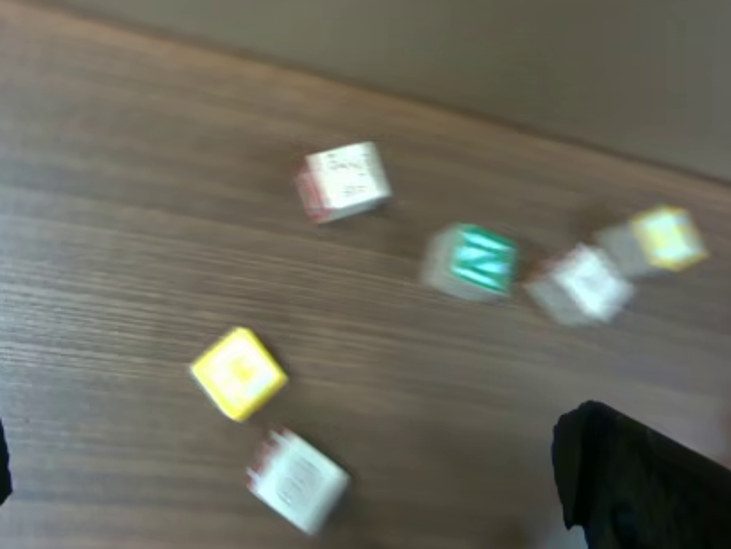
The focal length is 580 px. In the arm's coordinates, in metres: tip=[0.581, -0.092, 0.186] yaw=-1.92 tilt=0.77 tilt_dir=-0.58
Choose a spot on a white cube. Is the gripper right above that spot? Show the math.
White cube: pixel (344, 185)
Going straight down, the gripper lands at: (200, 410)
Gap right in the picture ≈ 0.063 m
Gap up in the picture ≈ 0.107 m
Picture right, in the arm's axes = (cos(yaw), sin(yaw)) = (cos(-1.92), sin(-1.92)) = (-0.342, -0.940)
Picture up, in the arm's axes = (-sin(yaw), cos(yaw)) = (0.940, -0.342)
Move = gap right · picture right + gap up · picture up = 0.063 · (-0.342, -0.940) + 0.107 · (0.940, -0.342) = (0.079, -0.096) m
Goal = tip + move = (0.581, -0.092) + (0.079, -0.096) = (0.660, -0.188) m
Distance to move = √(0.079² + (-0.096)²) = 0.124 m
Lined up (within 0.02 m)? 0.124 ≥ 0.02, so no
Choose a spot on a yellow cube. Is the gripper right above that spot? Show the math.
Yellow cube: pixel (236, 371)
Going straight down, the gripper lands at: (200, 410)
Gap right in the picture ≈ 0.013 m
Gap up in the picture ≈ 0.017 m
Picture right, in the arm's axes = (cos(yaw), sin(yaw)) = (cos(-1.92), sin(-1.92)) = (-0.342, -0.940)
Picture up, in the arm's axes = (-sin(yaw), cos(yaw)) = (0.940, -0.342)
Move = gap right · picture right + gap up · picture up = 0.013 · (-0.342, -0.940) + 0.017 · (0.940, -0.342) = (0.012, -0.018) m
Goal = tip + move = (0.581, -0.092) + (0.012, -0.018) = (0.593, -0.110) m
Distance to move = √(0.012² + (-0.018)²) = 0.022 m
Lined up (within 0.02 m)? 0.022 ≥ 0.02, so no
